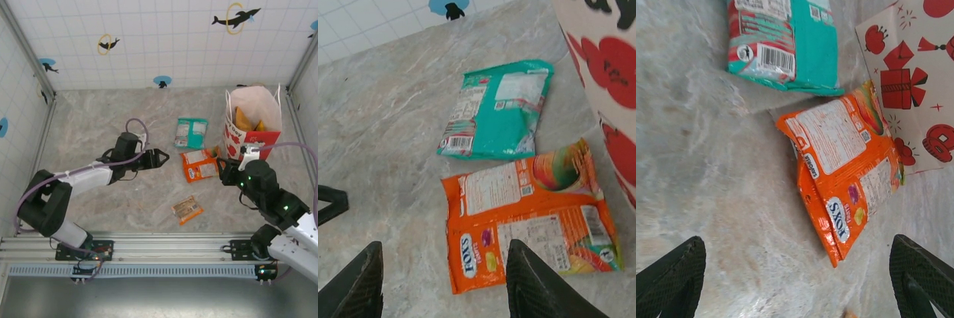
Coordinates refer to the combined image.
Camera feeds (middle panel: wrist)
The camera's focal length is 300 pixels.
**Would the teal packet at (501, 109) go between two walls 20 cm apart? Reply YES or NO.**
YES

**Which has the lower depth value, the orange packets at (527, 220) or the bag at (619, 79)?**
bag

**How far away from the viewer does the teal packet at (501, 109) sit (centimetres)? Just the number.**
37.3

